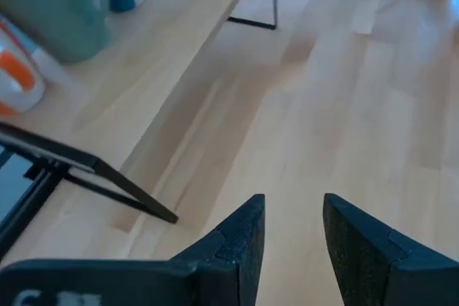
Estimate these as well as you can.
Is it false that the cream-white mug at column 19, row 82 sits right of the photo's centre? yes
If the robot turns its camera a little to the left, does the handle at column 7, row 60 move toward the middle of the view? yes
